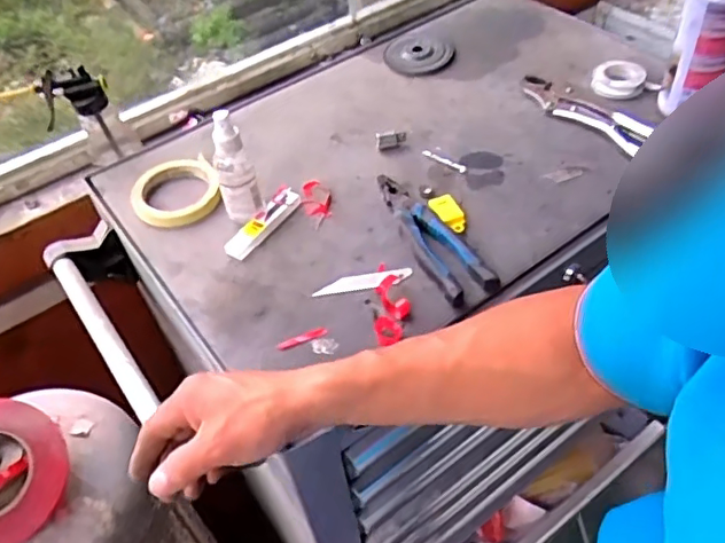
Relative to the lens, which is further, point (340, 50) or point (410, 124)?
point (340, 50)

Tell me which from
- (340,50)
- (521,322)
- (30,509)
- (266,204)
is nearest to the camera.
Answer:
(521,322)

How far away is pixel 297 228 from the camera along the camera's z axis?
71.2 cm

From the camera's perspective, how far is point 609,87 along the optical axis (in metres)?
0.81

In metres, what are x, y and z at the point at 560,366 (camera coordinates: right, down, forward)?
(0.136, 0.065, 0.453)

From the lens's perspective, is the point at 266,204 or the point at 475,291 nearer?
the point at 475,291

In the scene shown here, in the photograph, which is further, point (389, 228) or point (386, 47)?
point (386, 47)

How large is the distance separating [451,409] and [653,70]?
59.7 cm

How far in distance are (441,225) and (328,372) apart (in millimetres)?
275

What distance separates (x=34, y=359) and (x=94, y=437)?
0.31 meters

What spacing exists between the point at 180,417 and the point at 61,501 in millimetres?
247

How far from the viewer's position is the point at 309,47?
1.00m

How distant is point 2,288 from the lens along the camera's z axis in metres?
0.83

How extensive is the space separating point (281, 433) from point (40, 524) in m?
0.31

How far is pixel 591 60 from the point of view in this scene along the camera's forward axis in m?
0.85

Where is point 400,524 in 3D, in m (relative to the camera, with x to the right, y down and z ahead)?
(0.046, 0.303, 0.794)

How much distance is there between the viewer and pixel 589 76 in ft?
2.74

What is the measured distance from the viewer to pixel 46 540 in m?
0.61

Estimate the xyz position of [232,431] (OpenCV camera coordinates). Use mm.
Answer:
(-86, 106, 439)

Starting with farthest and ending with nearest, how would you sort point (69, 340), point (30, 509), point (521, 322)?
point (69, 340) → point (30, 509) → point (521, 322)

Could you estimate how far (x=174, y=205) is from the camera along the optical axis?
0.76m

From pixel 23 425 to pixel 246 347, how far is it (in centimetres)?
22.4

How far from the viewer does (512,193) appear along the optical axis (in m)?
0.73
